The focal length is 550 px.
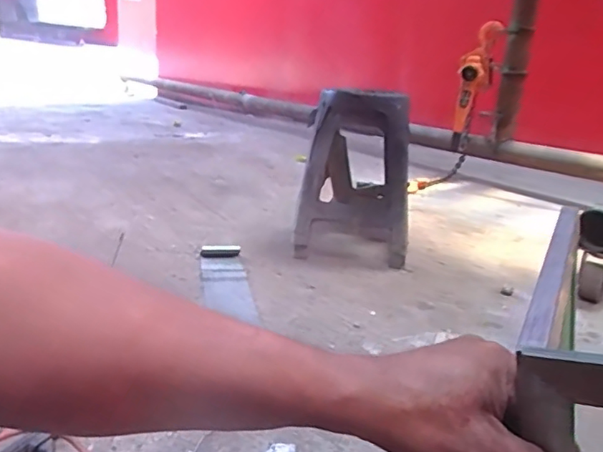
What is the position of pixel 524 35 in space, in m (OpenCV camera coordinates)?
(0.963, -0.824, 2.368)

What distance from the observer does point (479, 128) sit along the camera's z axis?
2.791 metres

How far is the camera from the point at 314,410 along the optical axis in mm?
298

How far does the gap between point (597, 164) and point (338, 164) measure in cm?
110.4

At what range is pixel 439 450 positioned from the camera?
0.942 feet

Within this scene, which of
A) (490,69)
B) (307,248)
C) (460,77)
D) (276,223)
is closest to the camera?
(307,248)

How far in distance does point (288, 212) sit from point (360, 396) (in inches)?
65.10

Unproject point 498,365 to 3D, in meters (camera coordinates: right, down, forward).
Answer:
(0.108, 0.076, 0.301)

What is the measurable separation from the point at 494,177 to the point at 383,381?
2567 mm

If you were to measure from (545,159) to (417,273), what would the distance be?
3.630ft

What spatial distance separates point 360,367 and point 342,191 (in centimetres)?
161.0

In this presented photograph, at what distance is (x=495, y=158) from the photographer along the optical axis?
2.585 metres

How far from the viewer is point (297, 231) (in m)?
1.603

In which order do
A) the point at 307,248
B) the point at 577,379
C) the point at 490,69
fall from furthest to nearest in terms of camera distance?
the point at 490,69, the point at 307,248, the point at 577,379

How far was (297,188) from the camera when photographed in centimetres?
226.8

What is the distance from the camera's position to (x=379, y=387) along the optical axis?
29.6 centimetres

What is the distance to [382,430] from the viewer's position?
29.5 centimetres

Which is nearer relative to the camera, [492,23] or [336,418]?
[336,418]

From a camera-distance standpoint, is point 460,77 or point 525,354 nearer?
point 525,354

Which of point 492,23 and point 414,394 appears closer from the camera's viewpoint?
point 414,394

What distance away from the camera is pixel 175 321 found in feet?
0.941

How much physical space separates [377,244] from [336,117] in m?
0.403

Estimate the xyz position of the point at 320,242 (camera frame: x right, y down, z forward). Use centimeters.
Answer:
(5.8, 5.2, 169.0)
